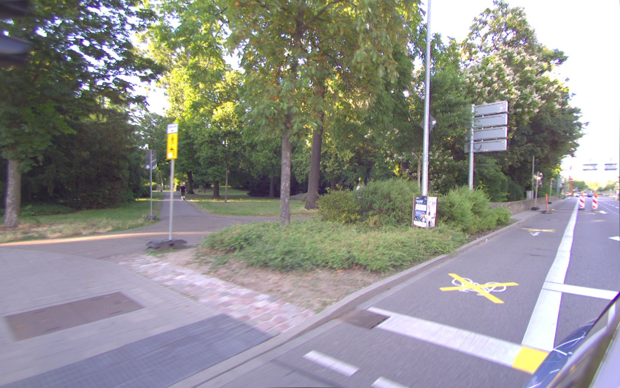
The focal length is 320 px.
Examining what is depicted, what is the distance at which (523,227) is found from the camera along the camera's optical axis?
44.2ft

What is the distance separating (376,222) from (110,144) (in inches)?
581

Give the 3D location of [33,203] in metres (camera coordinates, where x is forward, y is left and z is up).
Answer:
(17.30, 14.68, -0.67)

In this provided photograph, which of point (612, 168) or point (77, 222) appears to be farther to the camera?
point (612, 168)

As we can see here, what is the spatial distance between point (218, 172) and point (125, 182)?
1697cm

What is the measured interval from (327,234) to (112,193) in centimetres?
1736

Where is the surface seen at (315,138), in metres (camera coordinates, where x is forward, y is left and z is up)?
(19.44, -0.61, 3.00)

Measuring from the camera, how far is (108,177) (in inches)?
734

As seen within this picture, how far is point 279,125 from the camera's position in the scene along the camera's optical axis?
24.0 ft

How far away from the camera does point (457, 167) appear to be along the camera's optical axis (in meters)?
21.0

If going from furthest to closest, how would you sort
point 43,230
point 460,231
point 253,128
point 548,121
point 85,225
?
point 548,121
point 253,128
point 85,225
point 43,230
point 460,231

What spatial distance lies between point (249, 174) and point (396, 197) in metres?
39.1

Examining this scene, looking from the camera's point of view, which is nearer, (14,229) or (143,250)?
(143,250)

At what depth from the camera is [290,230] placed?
23.2 feet

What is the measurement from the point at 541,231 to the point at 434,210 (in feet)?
19.5

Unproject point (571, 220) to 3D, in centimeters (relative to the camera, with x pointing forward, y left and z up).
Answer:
(1601, -1326, -147)

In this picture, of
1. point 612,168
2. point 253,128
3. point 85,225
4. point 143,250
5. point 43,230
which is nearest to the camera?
point 143,250

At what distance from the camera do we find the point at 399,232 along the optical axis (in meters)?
8.11

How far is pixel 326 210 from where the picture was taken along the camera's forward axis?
10425 millimetres

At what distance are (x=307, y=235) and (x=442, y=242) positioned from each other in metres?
3.32

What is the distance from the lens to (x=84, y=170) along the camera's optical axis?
16.3m

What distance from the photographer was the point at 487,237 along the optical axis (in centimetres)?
1000
